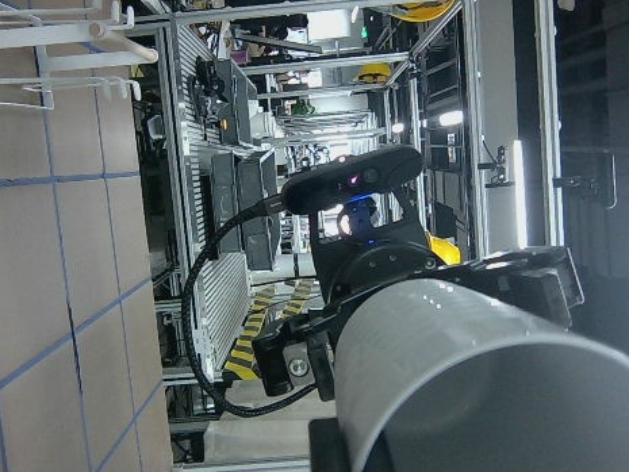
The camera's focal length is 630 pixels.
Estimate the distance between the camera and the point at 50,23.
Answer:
0.777 m
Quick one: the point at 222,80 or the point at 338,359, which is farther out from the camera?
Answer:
the point at 222,80
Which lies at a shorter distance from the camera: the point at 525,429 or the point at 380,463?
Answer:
the point at 380,463
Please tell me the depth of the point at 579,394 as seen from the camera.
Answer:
0.172 m
